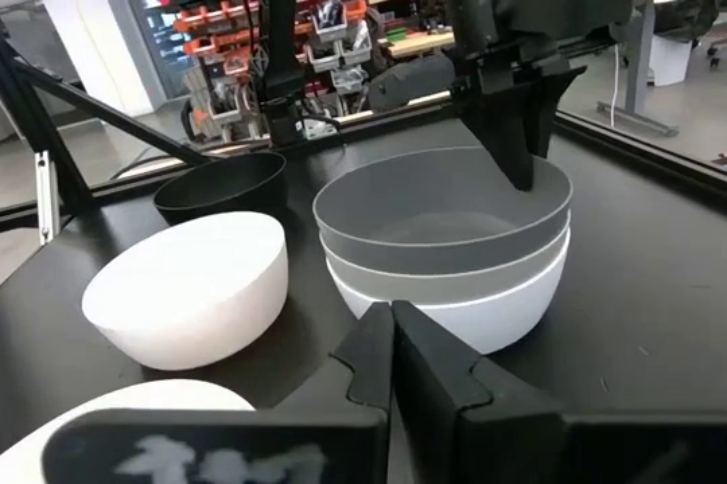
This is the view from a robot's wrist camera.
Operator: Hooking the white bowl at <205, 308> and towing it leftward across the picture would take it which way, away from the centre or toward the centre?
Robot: Away from the centre.
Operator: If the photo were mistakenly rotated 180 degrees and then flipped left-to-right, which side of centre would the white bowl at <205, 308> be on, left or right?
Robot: Left.
